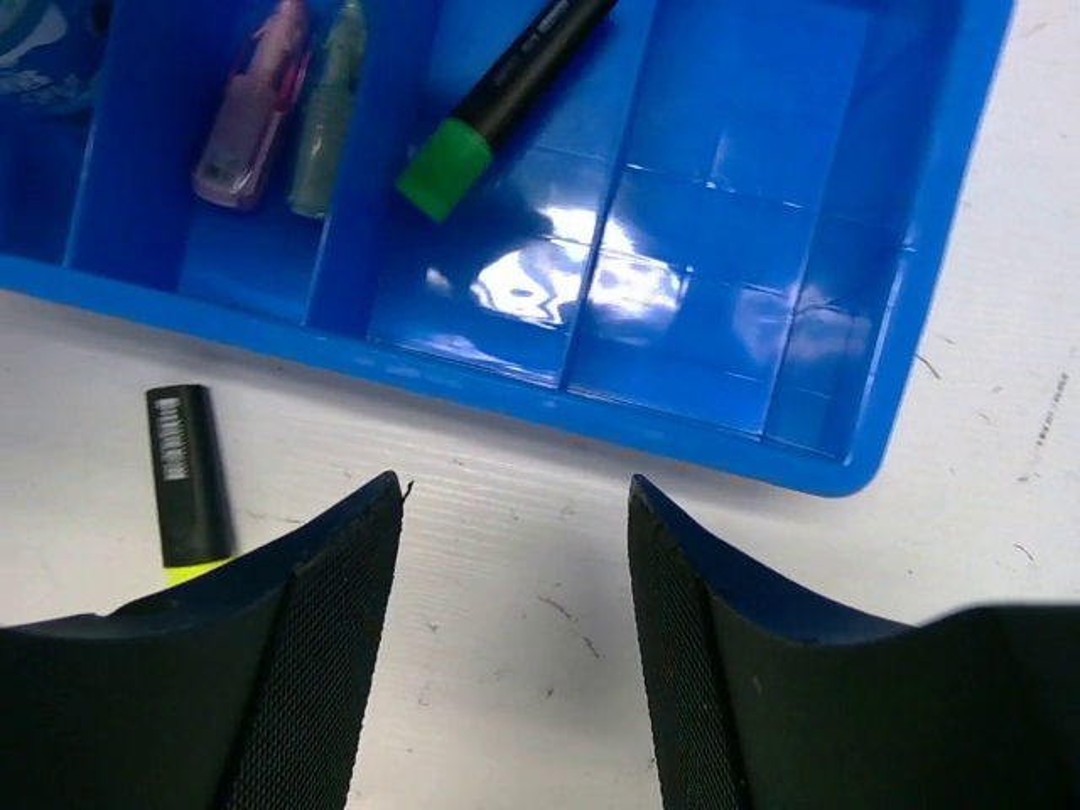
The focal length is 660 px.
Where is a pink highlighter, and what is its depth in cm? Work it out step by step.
Position in the image: (260, 97)
Opposite edges: (227, 90), (288, 113)
Apparent span = √((288 - 227)² + (113 - 90)²) = 65 px
True span ≈ 2.3 cm
Distance = focal length · true span / apparent span = 660 · 2.3 / 65 = 23.4 cm
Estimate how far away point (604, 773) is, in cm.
27.1
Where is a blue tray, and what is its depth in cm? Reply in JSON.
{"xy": [687, 274], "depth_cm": 25.6}
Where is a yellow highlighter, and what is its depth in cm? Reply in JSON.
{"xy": [189, 481], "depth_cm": 26.2}
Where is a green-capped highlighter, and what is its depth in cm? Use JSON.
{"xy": [328, 110], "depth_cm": 24.6}
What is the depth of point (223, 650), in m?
0.067
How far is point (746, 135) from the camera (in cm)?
25.2
